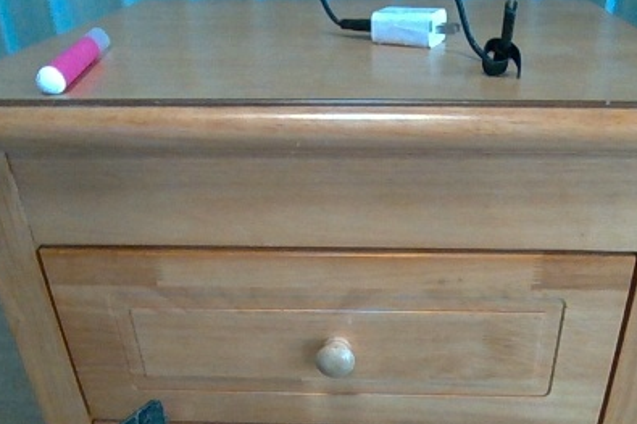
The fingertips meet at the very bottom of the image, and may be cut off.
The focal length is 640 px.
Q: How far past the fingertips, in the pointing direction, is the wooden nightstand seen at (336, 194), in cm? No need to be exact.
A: 27 centimeters
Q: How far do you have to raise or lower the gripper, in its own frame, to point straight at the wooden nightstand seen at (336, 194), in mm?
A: down by 75 millimeters
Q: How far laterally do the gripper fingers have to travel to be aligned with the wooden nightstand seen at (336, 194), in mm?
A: left by 27 millimeters
